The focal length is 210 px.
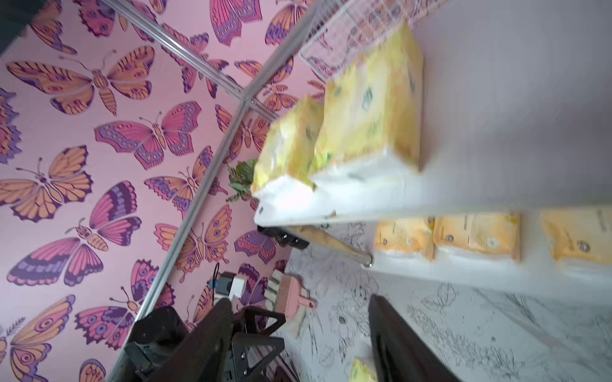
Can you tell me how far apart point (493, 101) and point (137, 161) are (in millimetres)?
823

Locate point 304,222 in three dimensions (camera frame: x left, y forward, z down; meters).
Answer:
(-0.005, 0.257, 0.038)

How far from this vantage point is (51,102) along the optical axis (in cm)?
57.4

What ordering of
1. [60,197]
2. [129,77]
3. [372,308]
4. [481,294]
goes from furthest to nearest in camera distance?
[129,77], [60,197], [481,294], [372,308]

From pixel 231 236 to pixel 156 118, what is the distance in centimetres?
44.7

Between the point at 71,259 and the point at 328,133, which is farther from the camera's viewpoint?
the point at 71,259

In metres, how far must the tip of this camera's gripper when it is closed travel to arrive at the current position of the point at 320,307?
0.603

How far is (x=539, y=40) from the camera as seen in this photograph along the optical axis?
0.128 metres

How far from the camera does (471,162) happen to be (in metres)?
0.132

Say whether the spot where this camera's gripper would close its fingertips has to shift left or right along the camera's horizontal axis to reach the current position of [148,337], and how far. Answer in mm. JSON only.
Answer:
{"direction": "left", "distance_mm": 213}

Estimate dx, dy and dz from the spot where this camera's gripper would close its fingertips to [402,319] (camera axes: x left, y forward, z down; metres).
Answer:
(-0.036, -0.017, -0.006)

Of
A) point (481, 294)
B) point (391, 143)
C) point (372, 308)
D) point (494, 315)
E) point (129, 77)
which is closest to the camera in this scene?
point (372, 308)

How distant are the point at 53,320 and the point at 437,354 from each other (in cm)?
90.9

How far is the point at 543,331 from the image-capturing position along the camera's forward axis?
29.9 cm

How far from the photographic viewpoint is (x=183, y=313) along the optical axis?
718 millimetres

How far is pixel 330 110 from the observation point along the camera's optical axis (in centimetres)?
22.3

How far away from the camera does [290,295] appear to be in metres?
0.726

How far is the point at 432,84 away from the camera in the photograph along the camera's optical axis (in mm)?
179

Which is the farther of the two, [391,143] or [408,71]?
[408,71]

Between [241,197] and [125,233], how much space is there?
363 millimetres

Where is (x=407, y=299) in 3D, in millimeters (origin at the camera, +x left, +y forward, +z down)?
(-226, 452, 220)

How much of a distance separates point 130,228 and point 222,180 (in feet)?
0.997

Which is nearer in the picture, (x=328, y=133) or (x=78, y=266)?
(x=328, y=133)

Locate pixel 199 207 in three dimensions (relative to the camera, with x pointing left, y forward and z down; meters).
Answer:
(0.343, 0.729, 0.062)

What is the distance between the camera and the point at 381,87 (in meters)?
0.168

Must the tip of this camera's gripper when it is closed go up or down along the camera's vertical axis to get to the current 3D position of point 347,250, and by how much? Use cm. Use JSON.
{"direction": "down", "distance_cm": 7.1}

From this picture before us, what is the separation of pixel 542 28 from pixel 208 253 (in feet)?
2.788
